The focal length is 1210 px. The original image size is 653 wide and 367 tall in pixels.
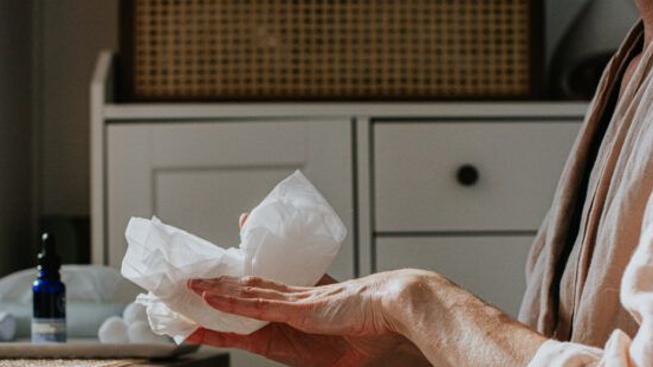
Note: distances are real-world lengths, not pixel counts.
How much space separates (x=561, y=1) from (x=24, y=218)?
4.41 ft

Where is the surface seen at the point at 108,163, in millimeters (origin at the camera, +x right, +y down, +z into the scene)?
(-409, -37, 2259)

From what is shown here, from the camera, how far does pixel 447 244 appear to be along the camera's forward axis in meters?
2.29

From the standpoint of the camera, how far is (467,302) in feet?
3.04

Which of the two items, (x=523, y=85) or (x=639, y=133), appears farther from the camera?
(x=523, y=85)

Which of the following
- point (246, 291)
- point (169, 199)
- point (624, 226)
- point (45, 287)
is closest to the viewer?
point (624, 226)

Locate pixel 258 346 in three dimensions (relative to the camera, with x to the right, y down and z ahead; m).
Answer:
(-0.07, 0.16, 1.18)

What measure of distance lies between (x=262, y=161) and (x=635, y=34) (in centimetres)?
117

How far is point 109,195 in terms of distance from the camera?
7.37 ft

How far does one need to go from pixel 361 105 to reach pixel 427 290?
135 cm

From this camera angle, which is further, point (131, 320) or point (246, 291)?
point (131, 320)

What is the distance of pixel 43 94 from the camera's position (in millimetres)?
2827

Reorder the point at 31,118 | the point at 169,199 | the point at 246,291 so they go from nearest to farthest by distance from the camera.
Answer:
1. the point at 246,291
2. the point at 169,199
3. the point at 31,118

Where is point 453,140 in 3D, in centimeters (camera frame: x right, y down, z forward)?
(24, -8, 230)

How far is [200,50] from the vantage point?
235 cm

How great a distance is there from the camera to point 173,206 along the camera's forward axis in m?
2.26

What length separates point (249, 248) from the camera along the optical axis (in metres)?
1.09

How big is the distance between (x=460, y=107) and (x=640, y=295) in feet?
5.12

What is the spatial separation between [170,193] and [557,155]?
73cm

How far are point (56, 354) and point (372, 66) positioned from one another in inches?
42.6

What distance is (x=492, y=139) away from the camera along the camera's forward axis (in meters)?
2.30

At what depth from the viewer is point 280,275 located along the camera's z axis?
1097 millimetres
